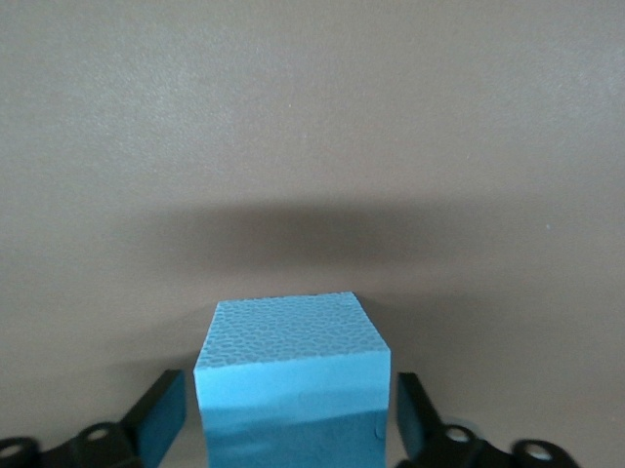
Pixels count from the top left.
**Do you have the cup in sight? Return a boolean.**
false

**Can you tell me which is farther away, the blue block or the point at 505,340?**
the point at 505,340

